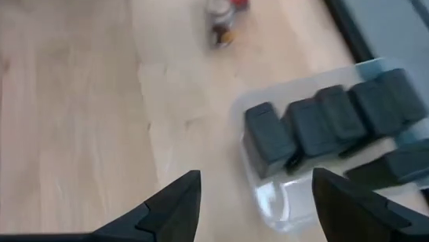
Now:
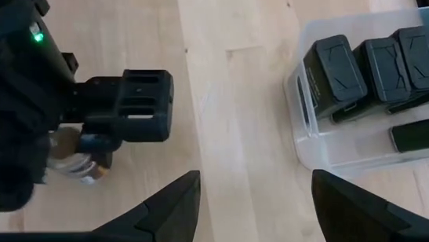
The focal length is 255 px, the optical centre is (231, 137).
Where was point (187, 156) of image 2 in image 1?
hidden
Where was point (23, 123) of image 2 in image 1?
moved
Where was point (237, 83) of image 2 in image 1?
[196, 149]
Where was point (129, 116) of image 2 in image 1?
moved
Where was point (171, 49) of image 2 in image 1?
[135, 126]
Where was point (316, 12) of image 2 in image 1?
[261, 78]
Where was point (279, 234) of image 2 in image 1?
out of view
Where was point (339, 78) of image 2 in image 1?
[269, 140]
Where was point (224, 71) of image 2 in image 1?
[184, 140]
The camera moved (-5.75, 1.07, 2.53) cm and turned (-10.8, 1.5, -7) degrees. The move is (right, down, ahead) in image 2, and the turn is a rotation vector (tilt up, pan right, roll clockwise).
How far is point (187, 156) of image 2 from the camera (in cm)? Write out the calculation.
In image 1: hidden, so can't triangulate
Estimated depth ≈ 27.6 cm
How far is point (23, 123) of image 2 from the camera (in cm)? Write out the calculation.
In image 1: it moved, so can't triangulate
Estimated depth ≈ 12.7 cm
